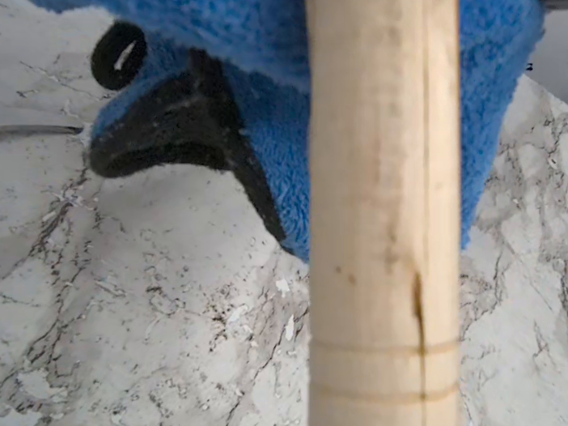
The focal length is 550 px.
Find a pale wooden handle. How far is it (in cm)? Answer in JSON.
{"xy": [411, 280], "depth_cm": 6.4}
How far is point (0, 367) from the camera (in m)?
0.196
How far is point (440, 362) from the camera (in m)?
0.065
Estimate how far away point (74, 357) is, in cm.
20.9
